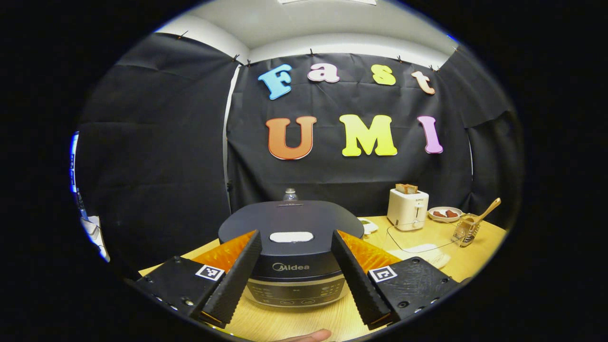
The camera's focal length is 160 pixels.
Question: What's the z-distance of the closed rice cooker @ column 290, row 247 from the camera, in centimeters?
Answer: about 14.5 centimeters

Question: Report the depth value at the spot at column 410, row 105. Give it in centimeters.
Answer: about 78.1 centimeters

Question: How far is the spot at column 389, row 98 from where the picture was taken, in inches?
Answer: about 32.4 inches

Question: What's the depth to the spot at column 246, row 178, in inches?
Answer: about 36.8 inches

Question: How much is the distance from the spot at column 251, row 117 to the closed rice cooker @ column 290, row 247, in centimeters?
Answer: about 100.7 centimeters

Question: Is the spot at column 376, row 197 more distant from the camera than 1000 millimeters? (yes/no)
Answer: no

